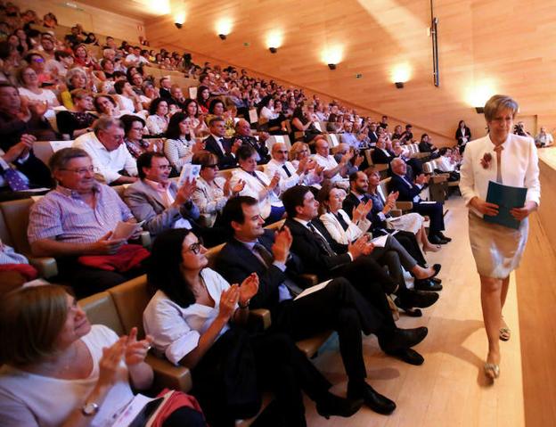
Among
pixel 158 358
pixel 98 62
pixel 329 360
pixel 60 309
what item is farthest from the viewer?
pixel 98 62

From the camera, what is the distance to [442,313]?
2111 mm

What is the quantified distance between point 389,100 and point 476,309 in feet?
24.2

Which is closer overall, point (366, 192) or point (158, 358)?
point (158, 358)

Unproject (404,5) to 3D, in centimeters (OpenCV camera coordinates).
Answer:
(274, -448, 786)

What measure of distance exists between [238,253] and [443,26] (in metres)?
8.13

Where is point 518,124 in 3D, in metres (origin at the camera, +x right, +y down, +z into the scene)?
(4.37, -1.62, 6.62)

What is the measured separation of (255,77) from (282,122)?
4.72 meters

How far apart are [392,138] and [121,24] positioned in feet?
28.6

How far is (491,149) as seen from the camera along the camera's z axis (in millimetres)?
1541

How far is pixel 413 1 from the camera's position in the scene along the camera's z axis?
773 centimetres

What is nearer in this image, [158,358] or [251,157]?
[158,358]

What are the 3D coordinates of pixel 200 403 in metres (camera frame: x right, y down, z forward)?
(-0.24, 0.59, 1.14)

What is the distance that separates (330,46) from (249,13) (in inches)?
101

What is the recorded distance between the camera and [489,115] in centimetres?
151

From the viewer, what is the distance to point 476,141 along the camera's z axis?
5.36ft

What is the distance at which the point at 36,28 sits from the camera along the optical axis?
6102 millimetres

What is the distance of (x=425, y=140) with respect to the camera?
738cm

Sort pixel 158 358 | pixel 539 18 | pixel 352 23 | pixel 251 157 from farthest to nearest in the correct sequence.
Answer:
pixel 352 23
pixel 539 18
pixel 251 157
pixel 158 358

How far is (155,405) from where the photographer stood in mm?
918

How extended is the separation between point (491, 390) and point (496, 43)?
311 inches

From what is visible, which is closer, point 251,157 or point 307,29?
point 251,157

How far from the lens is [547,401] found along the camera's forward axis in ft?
4.33
